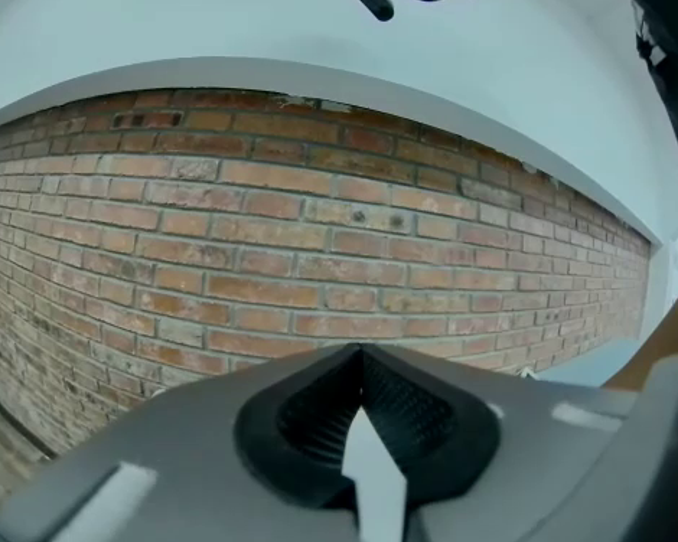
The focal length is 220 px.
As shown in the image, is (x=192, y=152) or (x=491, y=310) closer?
(x=192, y=152)

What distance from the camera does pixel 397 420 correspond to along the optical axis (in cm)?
8.3

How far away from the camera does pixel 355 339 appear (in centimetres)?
46.4

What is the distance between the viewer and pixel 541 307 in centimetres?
53.5

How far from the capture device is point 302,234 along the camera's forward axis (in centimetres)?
42.5

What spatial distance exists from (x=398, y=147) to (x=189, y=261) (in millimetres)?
508

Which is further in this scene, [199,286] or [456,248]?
[456,248]

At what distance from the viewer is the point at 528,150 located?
1.192ft

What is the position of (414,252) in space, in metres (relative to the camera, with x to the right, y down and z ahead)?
(0.166, -0.038, 0.458)

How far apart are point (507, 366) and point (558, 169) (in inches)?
24.08

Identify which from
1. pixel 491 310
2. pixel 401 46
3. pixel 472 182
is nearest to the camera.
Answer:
pixel 401 46

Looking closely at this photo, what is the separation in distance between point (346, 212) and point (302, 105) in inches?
10.16

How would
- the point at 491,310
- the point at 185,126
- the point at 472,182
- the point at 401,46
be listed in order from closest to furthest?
the point at 401,46
the point at 185,126
the point at 472,182
the point at 491,310

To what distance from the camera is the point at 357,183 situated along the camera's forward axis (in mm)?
425

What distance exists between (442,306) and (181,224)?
601mm

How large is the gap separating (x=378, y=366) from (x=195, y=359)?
493 millimetres

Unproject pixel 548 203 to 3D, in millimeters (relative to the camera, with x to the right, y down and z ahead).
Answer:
(680, -199, 498)

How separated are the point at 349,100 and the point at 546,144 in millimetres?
472

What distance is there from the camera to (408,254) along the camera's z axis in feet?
1.497

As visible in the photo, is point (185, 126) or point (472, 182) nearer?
point (185, 126)

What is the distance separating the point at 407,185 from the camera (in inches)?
17.21

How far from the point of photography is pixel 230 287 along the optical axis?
0.420 m

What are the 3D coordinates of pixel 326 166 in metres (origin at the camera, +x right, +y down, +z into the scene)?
(-0.028, -0.213, 0.413)
